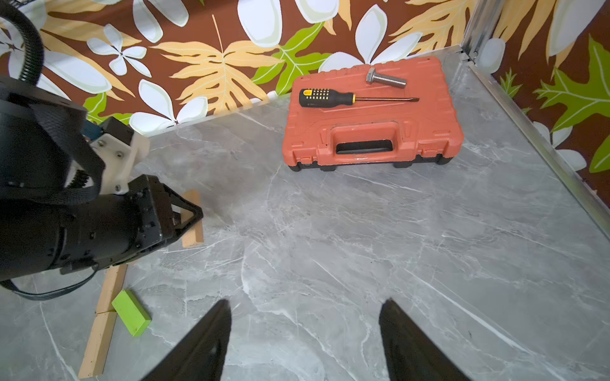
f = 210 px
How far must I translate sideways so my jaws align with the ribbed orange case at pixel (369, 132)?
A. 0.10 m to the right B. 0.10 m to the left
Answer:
A
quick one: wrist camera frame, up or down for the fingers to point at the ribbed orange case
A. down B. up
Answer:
B
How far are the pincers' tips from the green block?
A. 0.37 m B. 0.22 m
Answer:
A
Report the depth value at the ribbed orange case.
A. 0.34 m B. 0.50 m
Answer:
A
